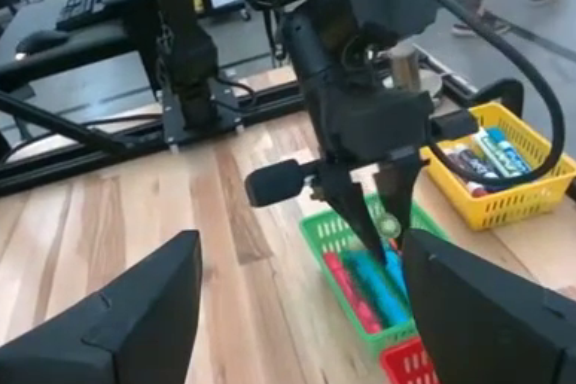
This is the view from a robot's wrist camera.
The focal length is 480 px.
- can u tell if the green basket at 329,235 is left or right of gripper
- right
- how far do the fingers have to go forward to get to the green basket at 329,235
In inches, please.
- 13.4 in
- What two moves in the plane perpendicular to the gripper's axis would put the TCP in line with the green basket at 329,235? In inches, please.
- right: 2.5 in; down: 7.4 in
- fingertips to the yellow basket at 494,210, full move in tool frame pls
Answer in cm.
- right: 22.3 cm; down: 15.4 cm; forward: 33.1 cm
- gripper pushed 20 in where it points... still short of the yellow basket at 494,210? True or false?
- false
